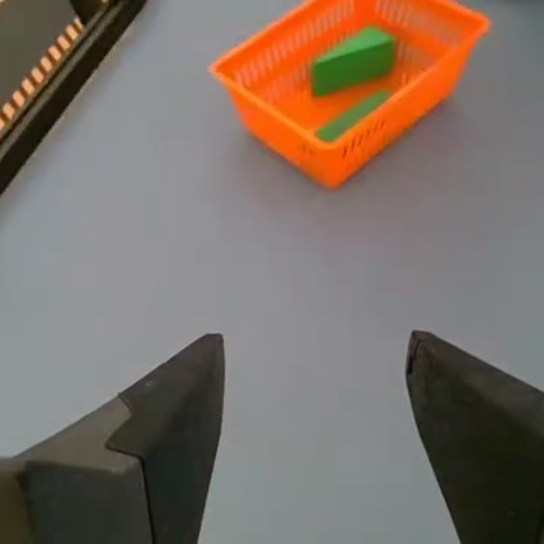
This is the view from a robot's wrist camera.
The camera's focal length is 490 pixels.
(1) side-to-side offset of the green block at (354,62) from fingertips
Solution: Right by 4.9 centimeters.
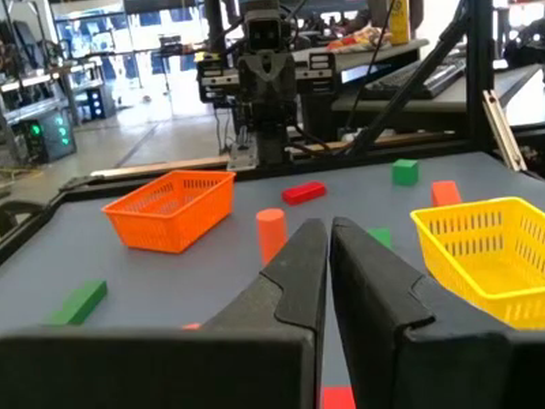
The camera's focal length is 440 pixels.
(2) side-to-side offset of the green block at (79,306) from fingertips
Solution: Left by 20.9 centimeters.
